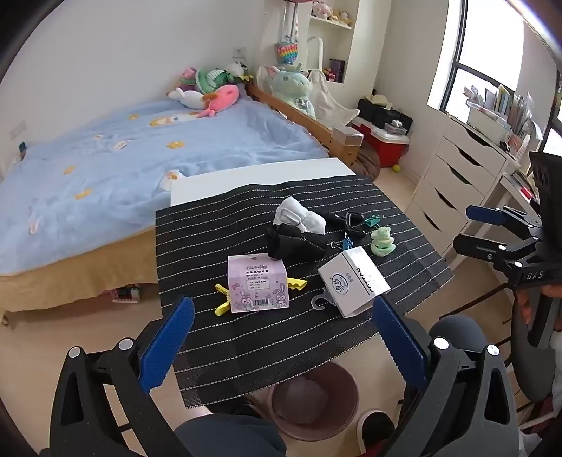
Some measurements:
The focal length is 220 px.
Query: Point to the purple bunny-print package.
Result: [258, 282]
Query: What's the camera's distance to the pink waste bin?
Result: 49.1 centimetres
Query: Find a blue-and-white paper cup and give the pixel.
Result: I don't see a blue-and-white paper cup.
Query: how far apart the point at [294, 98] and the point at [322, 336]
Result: 120.2 centimetres
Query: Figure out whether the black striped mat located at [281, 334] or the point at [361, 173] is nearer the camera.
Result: the black striped mat located at [281, 334]
